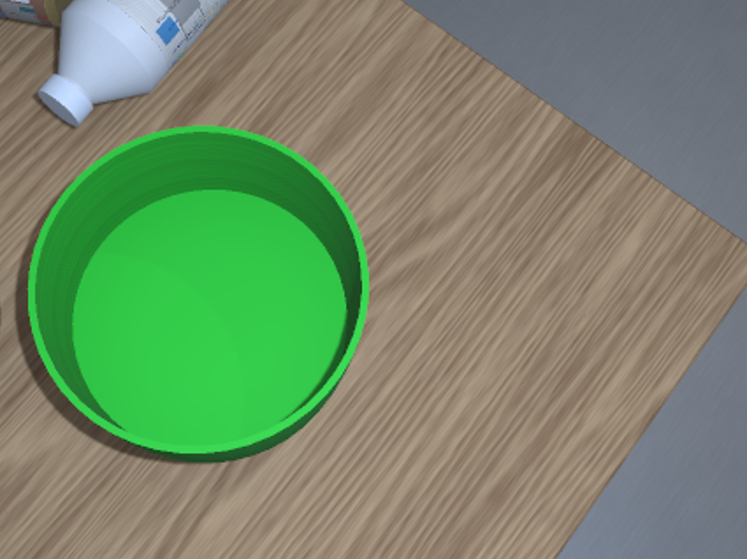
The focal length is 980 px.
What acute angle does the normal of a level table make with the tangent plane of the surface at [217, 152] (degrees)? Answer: 1°
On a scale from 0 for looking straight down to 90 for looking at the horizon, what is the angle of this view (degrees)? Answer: 17°
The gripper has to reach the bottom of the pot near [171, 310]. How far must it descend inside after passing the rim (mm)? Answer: 76 mm
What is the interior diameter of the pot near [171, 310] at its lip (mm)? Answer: 164 mm
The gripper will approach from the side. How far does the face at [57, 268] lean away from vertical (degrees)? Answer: 2°
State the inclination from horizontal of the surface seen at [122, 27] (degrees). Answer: 21°
